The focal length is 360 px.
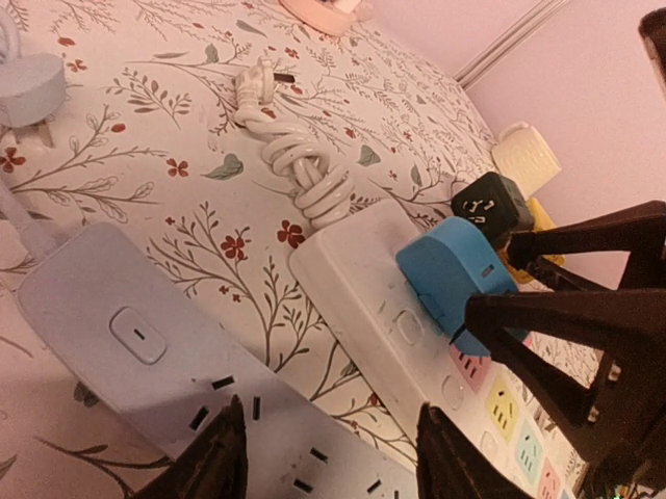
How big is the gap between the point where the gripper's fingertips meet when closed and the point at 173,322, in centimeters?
5.7

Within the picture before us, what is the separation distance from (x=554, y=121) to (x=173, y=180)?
70.8cm

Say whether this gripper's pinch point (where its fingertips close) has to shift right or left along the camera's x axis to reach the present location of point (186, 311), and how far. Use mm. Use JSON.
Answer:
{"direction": "left", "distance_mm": 46}

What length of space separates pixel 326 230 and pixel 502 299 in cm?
8.1

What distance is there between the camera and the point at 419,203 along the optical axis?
0.292m

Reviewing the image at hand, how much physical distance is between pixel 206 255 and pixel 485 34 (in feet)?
2.501

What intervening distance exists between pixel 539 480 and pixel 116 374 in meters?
0.244

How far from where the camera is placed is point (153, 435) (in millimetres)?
81

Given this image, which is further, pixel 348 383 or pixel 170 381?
pixel 348 383

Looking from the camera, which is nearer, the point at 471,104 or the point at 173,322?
the point at 173,322

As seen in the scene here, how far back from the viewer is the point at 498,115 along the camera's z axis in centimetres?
68.0

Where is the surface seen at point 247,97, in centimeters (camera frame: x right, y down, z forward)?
(-5.2, -9.3, 20.8)

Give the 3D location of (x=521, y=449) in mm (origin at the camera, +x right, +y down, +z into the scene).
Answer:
(118, 126, 171)

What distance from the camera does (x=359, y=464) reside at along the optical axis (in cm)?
11.4

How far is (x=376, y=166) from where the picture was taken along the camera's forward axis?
276mm

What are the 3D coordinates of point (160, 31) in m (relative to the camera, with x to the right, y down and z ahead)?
(-0.120, -0.151, 0.201)

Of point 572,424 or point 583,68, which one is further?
point 583,68

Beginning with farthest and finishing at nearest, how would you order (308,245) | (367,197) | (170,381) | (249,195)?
1. (367,197)
2. (249,195)
3. (308,245)
4. (170,381)

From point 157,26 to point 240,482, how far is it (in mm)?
272

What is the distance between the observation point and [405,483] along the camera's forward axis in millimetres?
120

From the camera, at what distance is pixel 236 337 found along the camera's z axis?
0.141 metres

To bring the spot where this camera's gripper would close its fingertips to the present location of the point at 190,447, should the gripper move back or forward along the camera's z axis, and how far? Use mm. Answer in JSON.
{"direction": "back", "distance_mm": 26}

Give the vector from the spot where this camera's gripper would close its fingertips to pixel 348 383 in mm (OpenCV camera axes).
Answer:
(8, 15, 69)

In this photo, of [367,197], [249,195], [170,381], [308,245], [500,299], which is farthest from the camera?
[367,197]

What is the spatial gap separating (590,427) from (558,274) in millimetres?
79

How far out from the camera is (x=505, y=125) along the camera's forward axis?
0.670 m

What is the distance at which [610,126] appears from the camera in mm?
493
